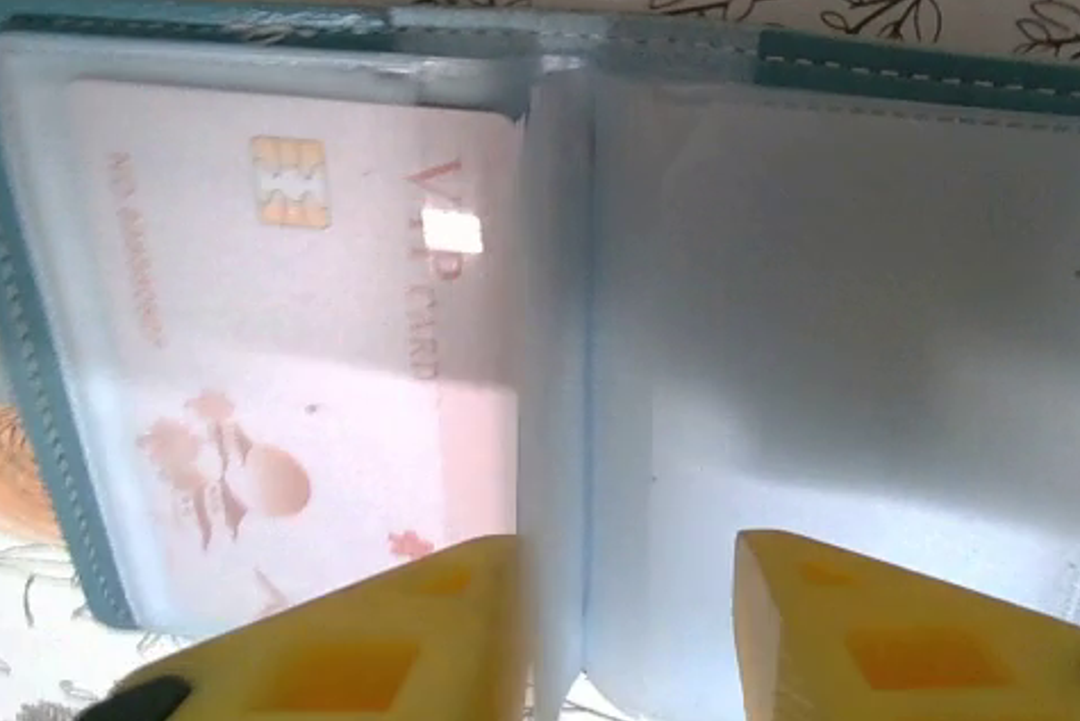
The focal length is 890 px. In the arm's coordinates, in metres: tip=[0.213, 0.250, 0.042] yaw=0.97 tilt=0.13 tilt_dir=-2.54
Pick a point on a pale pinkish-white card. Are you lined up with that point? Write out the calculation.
Pale pinkish-white card: pixel (305, 251)
Spot straight below the gripper: (651, 450)
Error right in the picture ≈ -0.043 m
Error up in the picture ≈ 0.025 m
Picture right, in the arm's axes = (cos(yaw), sin(yaw)) = (cos(0.97), sin(0.97)) = (0.565, 0.825)
Picture up, in the arm's axes = (-sin(yaw), cos(yaw)) = (-0.825, 0.565)
Move = error right × picture right + error up × picture up = -0.043 × (0.565, 0.825) + 0.025 × (-0.825, 0.565) = (-0.045, -0.021) m
New position = tip + move = (0.213, 0.250) + (-0.045, -0.021) = (0.168, 0.229) m
Length of the move = √((-0.045)² + (-0.021)²) = 0.050 m
Lined up (within 0.02 m)? 0.050 ≥ 0.02, so no
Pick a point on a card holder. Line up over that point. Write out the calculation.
Card holder: pixel (962, 319)
Spot straight below the gripper: (651, 450)
Error right in the picture ≈ 0.035 m
Error up in the picture ≈ 0.022 m
Picture right, in the arm's axes = (cos(yaw), sin(yaw)) = (cos(0.97), sin(0.97)) = (0.565, 0.825)
Picture up, in the arm's axes = (-sin(yaw), cos(yaw)) = (-0.825, 0.565)
Move = error right × picture right + error up × picture up = 0.035 × (0.565, 0.825) + 0.022 × (-0.825, 0.565) = (0.002, 0.041) m
New position = tip + move = (0.213, 0.250) + (0.002, 0.041) = (0.215, 0.291) m
Length of the move = √(0.002² + 0.041²) = 0.041 m
Lined up before the move (within 0.02 m)? 0.041 ≥ 0.02, so no
